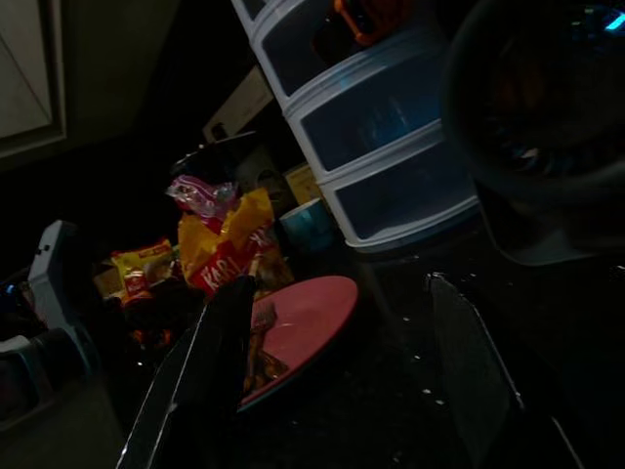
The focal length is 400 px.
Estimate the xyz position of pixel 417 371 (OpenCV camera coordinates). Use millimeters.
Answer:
(62, 85, 224)

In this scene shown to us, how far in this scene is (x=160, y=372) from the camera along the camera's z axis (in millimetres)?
70

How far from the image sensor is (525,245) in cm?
29.1

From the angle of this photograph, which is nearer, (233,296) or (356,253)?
(233,296)

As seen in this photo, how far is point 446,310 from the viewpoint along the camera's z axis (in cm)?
9.5

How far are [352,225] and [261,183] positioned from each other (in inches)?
11.29

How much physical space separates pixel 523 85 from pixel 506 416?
0.812 ft

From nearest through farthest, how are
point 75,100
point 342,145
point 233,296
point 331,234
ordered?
point 233,296, point 342,145, point 331,234, point 75,100

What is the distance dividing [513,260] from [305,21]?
0.357 m

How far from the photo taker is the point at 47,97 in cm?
109.4

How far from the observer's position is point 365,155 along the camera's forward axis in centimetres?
48.1

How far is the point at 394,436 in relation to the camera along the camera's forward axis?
182 millimetres

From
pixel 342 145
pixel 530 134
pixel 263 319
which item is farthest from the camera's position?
pixel 342 145

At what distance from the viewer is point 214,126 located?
1.119 meters

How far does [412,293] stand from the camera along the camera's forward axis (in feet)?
1.088

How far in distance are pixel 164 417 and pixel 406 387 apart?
181 mm

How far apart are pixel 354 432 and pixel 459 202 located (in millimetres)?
351

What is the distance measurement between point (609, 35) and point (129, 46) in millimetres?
1038

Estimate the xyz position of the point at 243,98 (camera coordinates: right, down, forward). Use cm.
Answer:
(-16.3, -30.9, 96.5)

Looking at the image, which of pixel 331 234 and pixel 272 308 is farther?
pixel 331 234

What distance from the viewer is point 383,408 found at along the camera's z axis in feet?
0.678

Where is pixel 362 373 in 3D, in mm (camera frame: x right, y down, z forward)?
(33, 95, 247)
